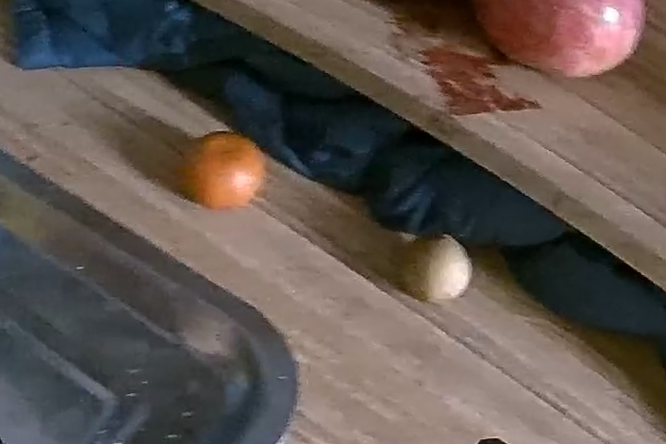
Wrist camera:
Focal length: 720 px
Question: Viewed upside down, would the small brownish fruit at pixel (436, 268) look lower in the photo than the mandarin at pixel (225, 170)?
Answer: no

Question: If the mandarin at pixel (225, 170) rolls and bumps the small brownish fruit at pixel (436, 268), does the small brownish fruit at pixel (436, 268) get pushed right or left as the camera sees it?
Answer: right

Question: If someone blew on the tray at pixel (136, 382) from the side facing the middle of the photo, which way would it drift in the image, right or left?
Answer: left

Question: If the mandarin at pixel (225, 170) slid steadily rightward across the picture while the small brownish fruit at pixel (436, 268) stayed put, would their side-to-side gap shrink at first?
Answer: yes

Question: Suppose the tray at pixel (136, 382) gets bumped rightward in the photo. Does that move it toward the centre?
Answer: yes

